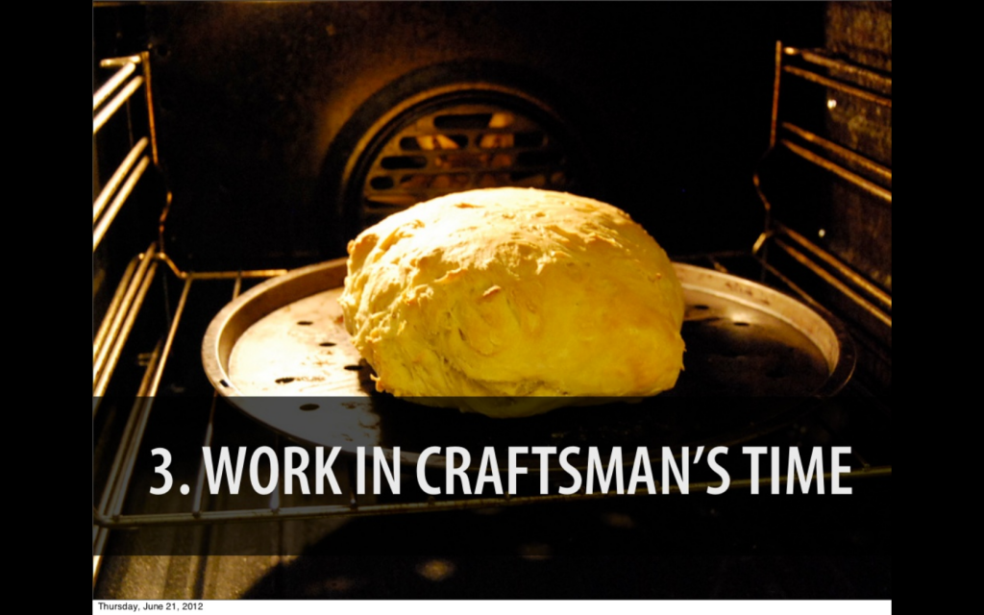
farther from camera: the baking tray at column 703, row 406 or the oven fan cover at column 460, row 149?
the oven fan cover
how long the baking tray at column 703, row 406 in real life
around 35.0 centimeters
